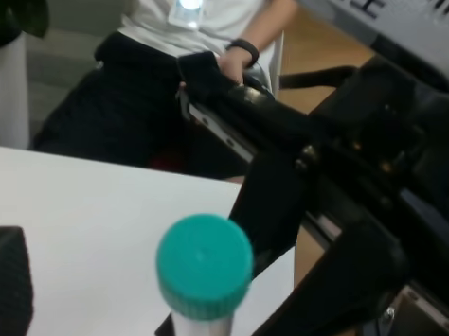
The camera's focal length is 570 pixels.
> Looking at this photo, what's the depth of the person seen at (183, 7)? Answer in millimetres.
Approximately 998 millimetres.
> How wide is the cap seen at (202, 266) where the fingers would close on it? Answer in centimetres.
Approximately 2.0 centimetres.
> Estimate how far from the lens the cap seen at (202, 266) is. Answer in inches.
Approximately 4.8 inches.
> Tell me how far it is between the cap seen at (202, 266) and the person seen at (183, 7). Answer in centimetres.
Approximately 90.9 centimetres.
